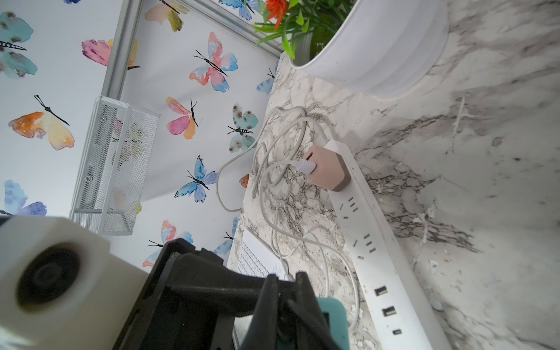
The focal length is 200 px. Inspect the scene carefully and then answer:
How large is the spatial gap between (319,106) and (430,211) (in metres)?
0.25

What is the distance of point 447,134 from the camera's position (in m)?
0.17

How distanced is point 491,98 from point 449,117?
0.088 ft

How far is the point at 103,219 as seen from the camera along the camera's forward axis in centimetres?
40.0

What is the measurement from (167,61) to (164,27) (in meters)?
0.08

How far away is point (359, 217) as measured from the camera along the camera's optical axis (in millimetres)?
204

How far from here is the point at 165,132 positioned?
0.57 m

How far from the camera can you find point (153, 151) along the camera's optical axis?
570 millimetres

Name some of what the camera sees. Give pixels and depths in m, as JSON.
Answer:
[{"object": "teal charger", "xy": [334, 318], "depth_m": 0.083}, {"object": "pink adapter", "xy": [326, 166], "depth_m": 0.208}]

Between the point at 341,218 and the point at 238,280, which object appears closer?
the point at 238,280

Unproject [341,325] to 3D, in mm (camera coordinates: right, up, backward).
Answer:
(26, -60, -83)

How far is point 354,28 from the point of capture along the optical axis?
0.14 meters

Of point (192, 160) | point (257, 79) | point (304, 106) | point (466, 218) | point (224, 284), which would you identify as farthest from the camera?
point (257, 79)

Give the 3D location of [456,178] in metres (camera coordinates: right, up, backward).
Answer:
(0.143, -0.003, -0.160)

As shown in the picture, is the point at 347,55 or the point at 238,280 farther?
the point at 347,55

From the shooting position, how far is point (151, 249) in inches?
24.22

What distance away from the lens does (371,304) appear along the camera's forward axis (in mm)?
172

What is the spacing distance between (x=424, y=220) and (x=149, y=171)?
0.65 metres
